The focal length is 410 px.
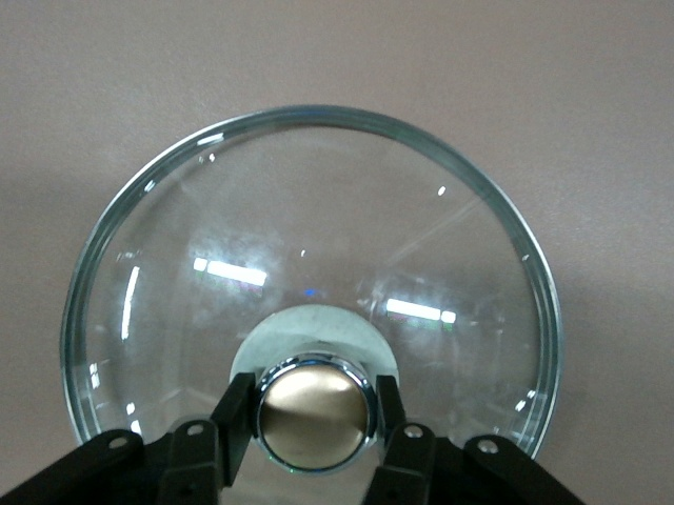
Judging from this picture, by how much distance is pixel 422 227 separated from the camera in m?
0.201

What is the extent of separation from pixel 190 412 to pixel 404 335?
4.73 inches

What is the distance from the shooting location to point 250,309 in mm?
206

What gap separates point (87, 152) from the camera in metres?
0.205

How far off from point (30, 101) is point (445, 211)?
0.707 ft

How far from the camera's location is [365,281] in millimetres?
202

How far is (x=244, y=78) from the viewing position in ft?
0.657

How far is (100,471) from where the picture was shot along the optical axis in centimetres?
9.6

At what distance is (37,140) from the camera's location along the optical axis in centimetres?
20.6

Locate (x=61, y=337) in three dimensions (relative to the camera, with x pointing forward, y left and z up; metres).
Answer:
(0.191, 0.131, -0.038)

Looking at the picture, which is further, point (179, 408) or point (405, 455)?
point (179, 408)

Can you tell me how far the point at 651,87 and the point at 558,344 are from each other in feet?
0.436

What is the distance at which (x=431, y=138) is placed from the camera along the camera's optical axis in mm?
198

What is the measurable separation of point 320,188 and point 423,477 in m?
0.140

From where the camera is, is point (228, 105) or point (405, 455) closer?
point (405, 455)

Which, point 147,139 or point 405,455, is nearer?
point 405,455

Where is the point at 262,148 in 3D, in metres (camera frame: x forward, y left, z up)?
(0.199, 0.038, 0.053)
